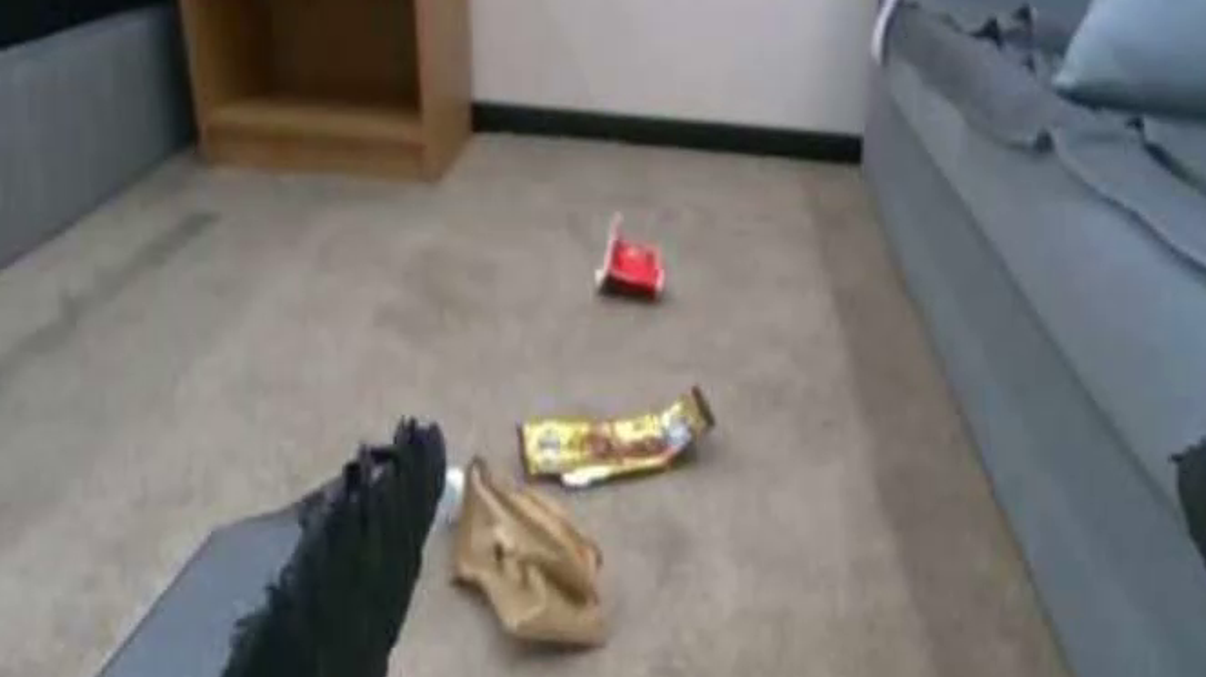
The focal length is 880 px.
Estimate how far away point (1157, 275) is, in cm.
58.6
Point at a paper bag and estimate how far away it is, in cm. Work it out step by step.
Position in the image: (532, 557)
Edge pixels: (461, 498), (602, 640)
Size in the image = sqrt((602 - 461)^2 + (640 - 498)^2) = 200 px
Actual size: about 16.5 cm
Distance from the camera = focal length * actual size / size in the image = 880 * 16.5 / 200 = 72.6 cm
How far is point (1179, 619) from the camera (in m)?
0.56
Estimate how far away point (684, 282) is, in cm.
132.4
